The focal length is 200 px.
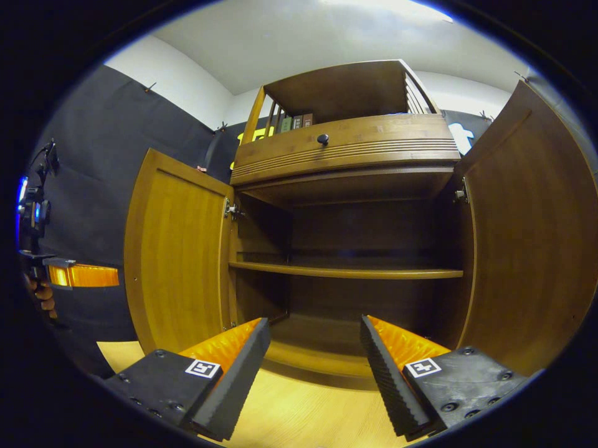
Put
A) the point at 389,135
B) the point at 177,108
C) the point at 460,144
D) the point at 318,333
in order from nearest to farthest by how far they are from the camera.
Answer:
1. the point at 389,135
2. the point at 318,333
3. the point at 460,144
4. the point at 177,108

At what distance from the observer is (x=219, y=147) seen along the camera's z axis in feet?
3.744

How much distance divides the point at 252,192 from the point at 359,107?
66.5 centimetres

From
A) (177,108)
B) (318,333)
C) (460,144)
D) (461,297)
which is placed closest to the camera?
(461,297)

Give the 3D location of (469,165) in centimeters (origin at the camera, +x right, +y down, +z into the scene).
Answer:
(27.1, -11.2, 22.1)

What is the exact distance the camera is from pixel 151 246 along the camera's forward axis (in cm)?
28.2

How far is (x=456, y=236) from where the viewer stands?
0.996 feet

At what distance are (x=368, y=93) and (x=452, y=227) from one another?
69.5 centimetres

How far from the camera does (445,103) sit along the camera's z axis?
0.822m

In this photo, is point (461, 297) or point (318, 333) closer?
point (461, 297)

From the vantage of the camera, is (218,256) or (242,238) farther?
(242,238)

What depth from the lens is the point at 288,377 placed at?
1.235 ft

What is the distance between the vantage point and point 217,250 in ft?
1.453

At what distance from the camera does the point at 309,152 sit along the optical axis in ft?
1.390

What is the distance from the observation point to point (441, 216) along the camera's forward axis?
0.428 meters

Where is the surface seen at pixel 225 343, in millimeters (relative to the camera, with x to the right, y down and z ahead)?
(-47, 83, 97)

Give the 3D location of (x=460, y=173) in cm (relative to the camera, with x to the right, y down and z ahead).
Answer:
(28.5, -10.6, 25.9)

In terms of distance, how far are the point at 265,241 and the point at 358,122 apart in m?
0.470

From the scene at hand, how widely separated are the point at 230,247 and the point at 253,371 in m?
0.426

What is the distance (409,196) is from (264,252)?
49.7 centimetres

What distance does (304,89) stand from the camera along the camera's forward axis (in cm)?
66.0

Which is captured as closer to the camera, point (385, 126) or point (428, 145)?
point (428, 145)

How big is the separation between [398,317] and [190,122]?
1598mm
